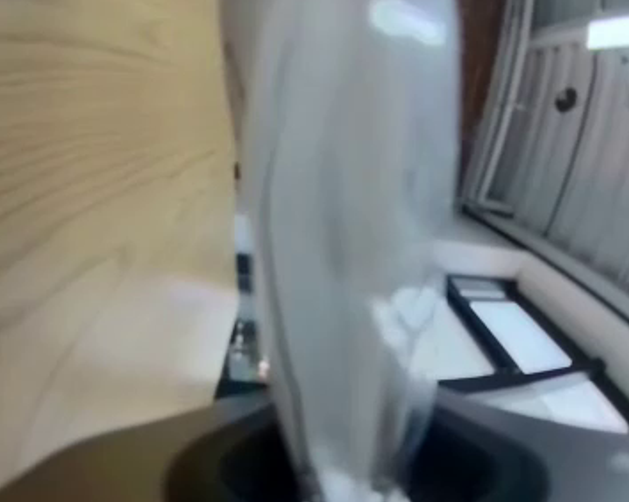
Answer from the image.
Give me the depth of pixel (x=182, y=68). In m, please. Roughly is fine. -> 0.23
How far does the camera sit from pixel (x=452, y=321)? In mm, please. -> 1462
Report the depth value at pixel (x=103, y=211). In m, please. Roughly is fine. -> 0.16
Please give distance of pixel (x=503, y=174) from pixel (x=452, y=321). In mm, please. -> 1944
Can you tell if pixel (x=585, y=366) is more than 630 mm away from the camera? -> Yes
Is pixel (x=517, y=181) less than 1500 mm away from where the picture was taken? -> No
